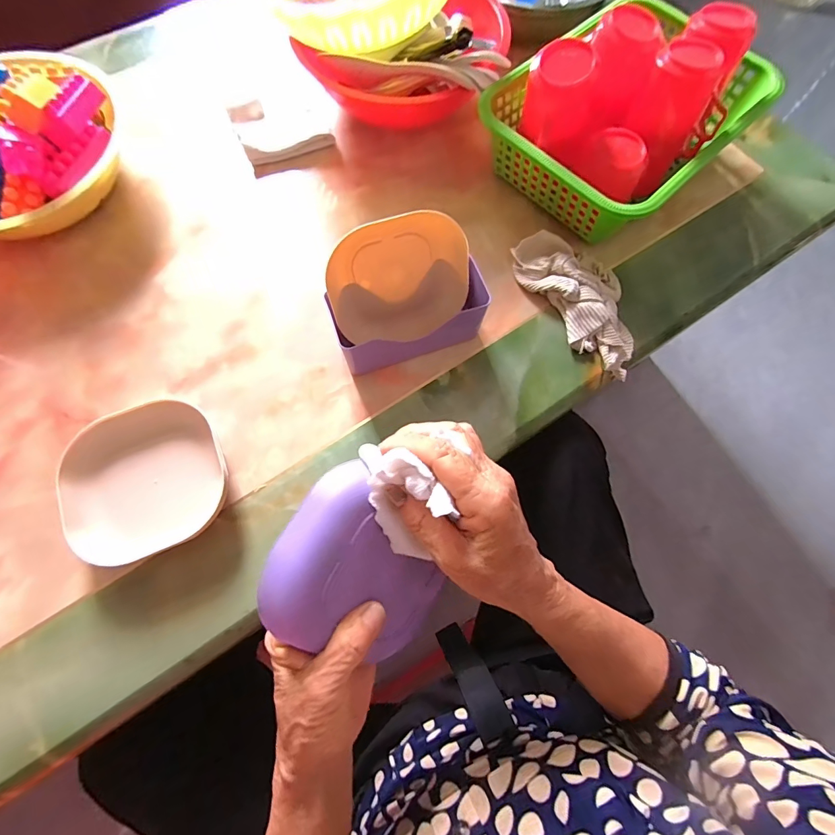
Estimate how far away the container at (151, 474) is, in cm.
36.2
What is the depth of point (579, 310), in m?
0.418
